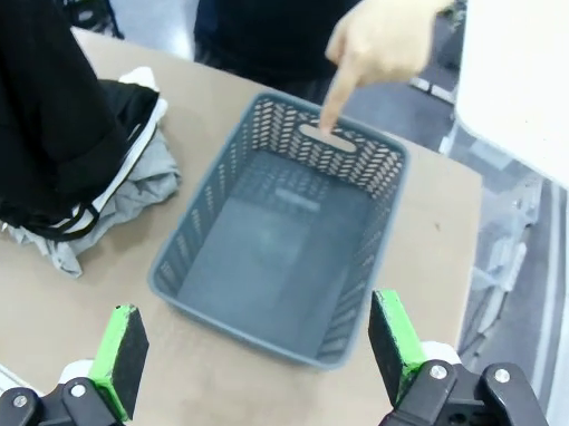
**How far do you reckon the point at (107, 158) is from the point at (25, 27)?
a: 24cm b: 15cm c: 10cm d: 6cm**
b: 15cm

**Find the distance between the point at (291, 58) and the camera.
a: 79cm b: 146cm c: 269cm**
a: 79cm

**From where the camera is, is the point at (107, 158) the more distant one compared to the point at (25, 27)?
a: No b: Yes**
b: Yes

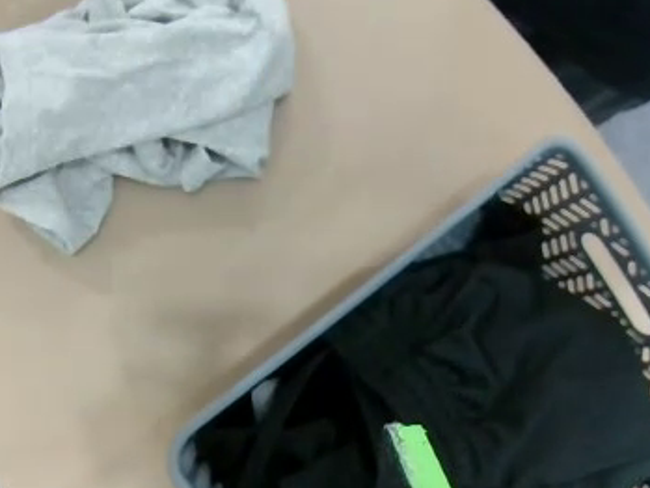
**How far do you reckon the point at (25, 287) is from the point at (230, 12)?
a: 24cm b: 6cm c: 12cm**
a: 24cm

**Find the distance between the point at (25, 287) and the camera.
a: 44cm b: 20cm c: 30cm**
a: 44cm

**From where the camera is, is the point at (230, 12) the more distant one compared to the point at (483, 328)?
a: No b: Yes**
b: Yes

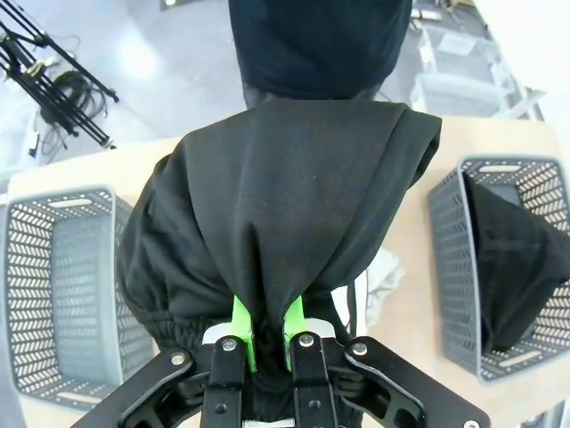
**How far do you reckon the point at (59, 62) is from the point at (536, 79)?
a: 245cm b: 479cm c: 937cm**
a: 245cm

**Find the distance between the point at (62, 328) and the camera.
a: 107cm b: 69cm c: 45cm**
c: 45cm

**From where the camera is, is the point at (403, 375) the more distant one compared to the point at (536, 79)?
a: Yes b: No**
b: No

